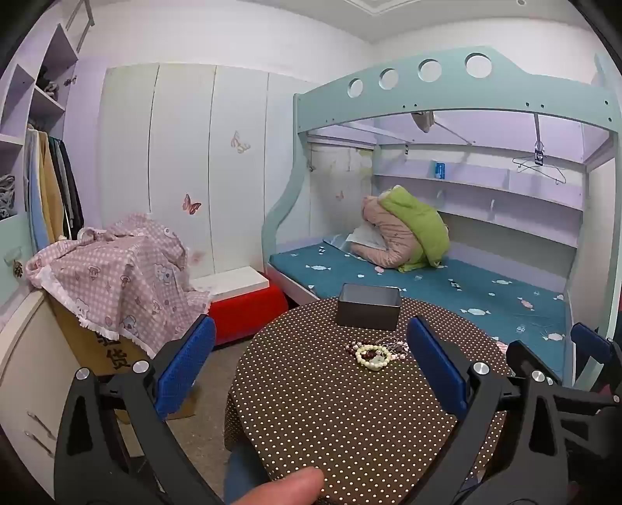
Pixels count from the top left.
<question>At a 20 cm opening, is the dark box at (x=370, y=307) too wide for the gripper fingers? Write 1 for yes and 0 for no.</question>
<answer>0</answer>
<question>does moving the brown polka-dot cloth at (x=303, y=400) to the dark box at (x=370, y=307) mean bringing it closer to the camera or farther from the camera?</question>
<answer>Farther.</answer>
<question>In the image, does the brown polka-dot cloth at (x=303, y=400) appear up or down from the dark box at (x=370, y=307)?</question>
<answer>Down.</answer>
